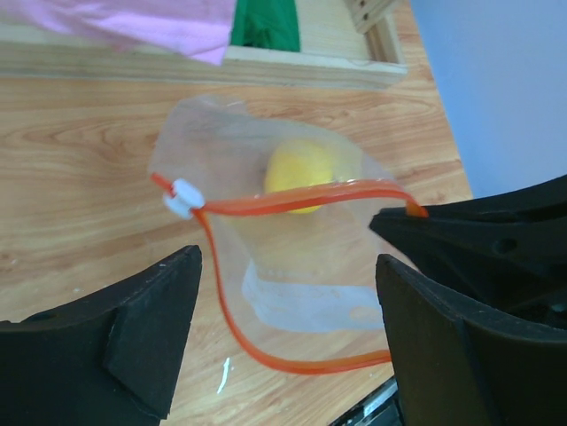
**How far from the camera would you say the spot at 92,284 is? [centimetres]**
30.3 centimetres

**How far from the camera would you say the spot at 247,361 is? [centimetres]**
36.3 centimetres

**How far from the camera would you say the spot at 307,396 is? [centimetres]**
39.3 centimetres

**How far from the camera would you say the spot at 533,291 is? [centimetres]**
14.6 centimetres

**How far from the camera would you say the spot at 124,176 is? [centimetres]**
33.3 centimetres

